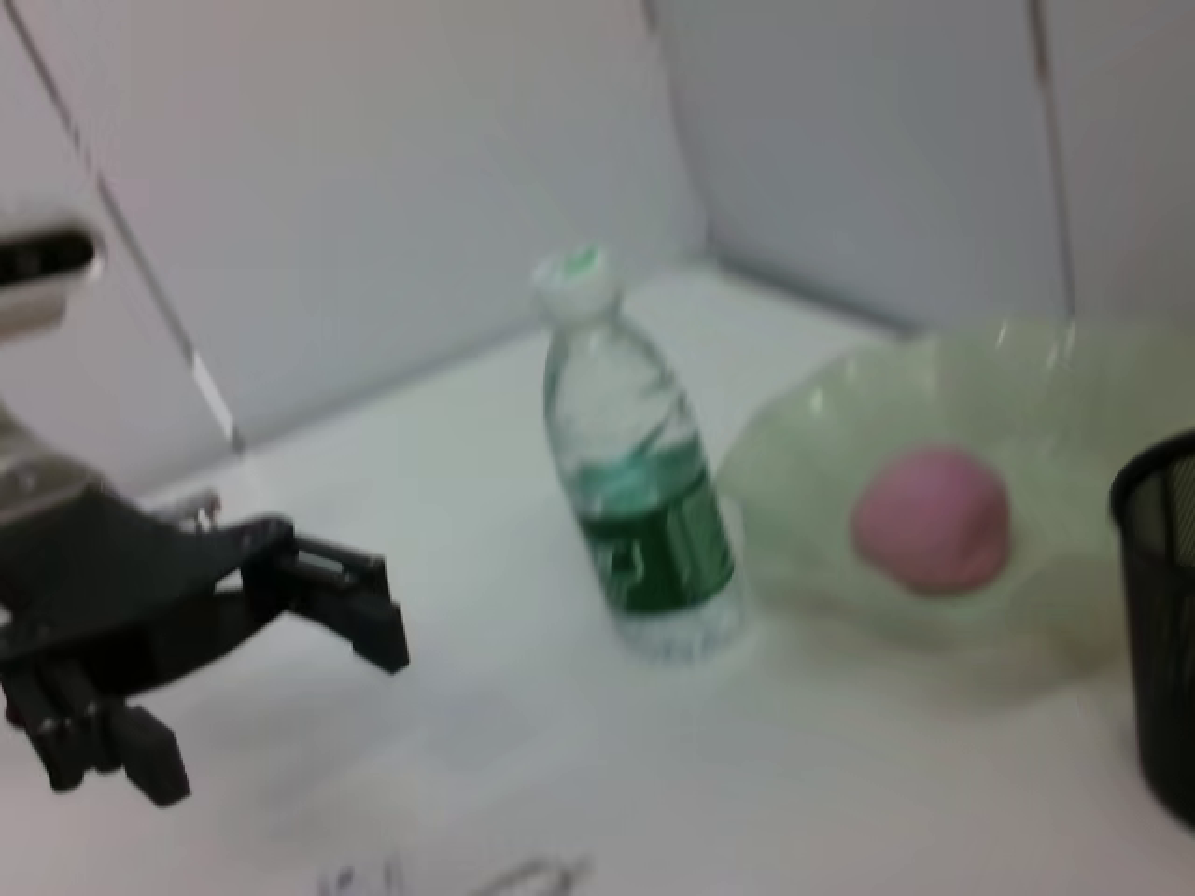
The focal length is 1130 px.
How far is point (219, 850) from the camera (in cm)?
45.5
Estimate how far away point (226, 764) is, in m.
0.503
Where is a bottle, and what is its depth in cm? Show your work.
Pixel: (624, 439)
Endpoints: (571, 254), (686, 658)
Size in pixels = √((686 − 571)² + (658 − 254)²) = 420 px
Real size ≈ 17.4 cm
Distance from the camera = focal length × real size ÷ size in pixels = 1130 × 17.4 ÷ 420 = 46.8 cm
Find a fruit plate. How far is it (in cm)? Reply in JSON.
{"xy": [1055, 402], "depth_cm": 53.0}
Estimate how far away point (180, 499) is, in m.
0.781
